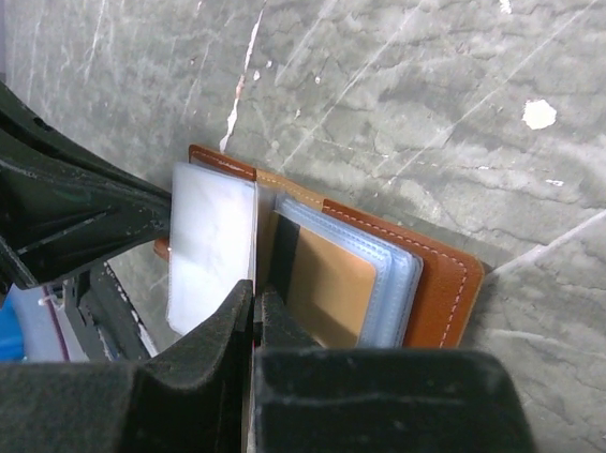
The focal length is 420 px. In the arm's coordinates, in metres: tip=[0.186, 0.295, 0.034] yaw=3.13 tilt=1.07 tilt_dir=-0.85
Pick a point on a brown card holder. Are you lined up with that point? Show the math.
Brown card holder: at (443, 285)
Where the gripper would land if lowered straight down: (283, 281)
Gap right in the image ~ 0.060 m
Gap up in the image ~ 0.012 m
Image right, in the arm's axes = (cos(yaw), sin(yaw)) = (cos(3.13), sin(3.13)) = (-1.000, 0.012)
Image up, in the arm's axes = (-sin(yaw), cos(yaw)) = (-0.012, -1.000)
Move = gap right * image right + gap up * image up = 0.060 * (-1.000, 0.012) + 0.012 * (-0.012, -1.000) = (-0.060, -0.011) m
Goal = tip + move = (0.186, 0.295) + (-0.060, -0.011) = (0.126, 0.284) m
Length of the move = sqrt((-0.060)**2 + (-0.011)**2) = 0.061 m
Lined up (within 0.02 m)? 0.061 >= 0.02, so no
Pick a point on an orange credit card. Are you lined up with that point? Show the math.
Orange credit card: at (329, 287)
Where the gripper would land if lowered straight down: (283, 281)
Gap right in the image ~ 0.024 m
Gap up in the image ~ 0.004 m
Image right, in the arm's axes = (cos(yaw), sin(yaw)) = (cos(3.13), sin(3.13)) = (-1.000, 0.012)
Image up, in the arm's axes = (-sin(yaw), cos(yaw)) = (-0.012, -1.000)
Move = gap right * image right + gap up * image up = 0.024 * (-1.000, 0.012) + 0.004 * (-0.012, -1.000) = (-0.024, -0.004) m
Goal = tip + move = (0.186, 0.295) + (-0.024, -0.004) = (0.162, 0.291) m
Length of the move = sqrt((-0.024)**2 + (-0.004)**2) = 0.024 m
Lined up (within 0.02 m)? 0.024 >= 0.02, so no
